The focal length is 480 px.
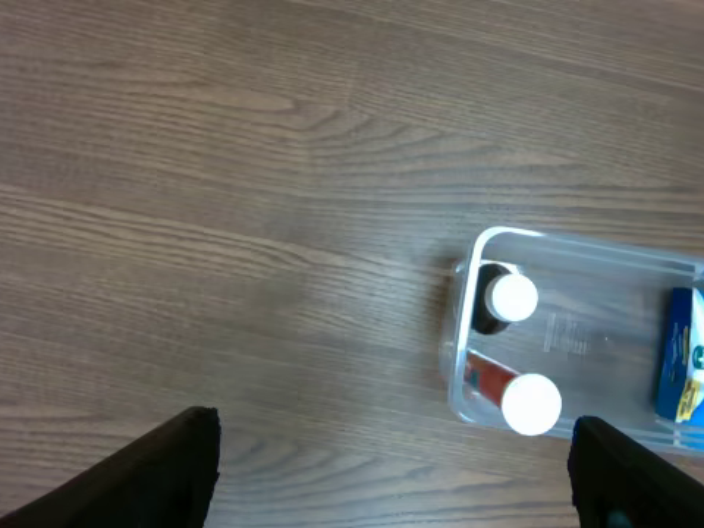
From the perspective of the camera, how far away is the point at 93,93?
1.351ft

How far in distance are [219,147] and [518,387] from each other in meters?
0.30

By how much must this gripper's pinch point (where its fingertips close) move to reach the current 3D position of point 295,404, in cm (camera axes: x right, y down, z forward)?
(-5.3, 8.0, 29.9)

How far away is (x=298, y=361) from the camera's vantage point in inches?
15.61

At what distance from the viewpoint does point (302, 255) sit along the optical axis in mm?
403

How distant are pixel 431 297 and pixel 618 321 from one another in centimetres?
17.0

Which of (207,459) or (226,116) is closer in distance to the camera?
(207,459)

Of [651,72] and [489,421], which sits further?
[651,72]

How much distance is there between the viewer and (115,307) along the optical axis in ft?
1.30

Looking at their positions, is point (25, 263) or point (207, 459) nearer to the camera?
point (207, 459)

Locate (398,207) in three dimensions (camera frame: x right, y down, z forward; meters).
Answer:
(0.041, -0.048, 0.408)

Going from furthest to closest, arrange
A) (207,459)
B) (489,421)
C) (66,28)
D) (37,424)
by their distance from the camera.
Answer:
1. (66,28)
2. (37,424)
3. (489,421)
4. (207,459)

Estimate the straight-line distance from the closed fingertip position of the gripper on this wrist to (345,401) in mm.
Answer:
310

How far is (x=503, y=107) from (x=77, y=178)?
0.37 meters

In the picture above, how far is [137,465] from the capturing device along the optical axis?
0.233ft

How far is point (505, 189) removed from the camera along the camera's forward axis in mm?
411

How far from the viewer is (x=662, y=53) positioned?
424 mm

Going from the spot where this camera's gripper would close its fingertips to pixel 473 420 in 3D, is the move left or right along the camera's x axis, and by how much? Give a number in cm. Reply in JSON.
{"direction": "right", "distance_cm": 7.3}

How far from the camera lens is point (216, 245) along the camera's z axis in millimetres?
403

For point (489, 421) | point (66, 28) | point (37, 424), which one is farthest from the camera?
point (66, 28)

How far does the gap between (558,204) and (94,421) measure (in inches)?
16.73

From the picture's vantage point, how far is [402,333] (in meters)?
0.40

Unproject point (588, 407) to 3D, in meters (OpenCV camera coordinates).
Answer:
(0.207, 0.125, 0.397)

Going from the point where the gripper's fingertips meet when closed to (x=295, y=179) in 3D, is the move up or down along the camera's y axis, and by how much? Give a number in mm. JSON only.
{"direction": "up", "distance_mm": 105}

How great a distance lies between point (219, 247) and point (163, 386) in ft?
0.39

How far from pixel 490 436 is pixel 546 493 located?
0.229ft

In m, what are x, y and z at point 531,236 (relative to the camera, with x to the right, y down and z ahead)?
(0.144, -0.022, 0.370)
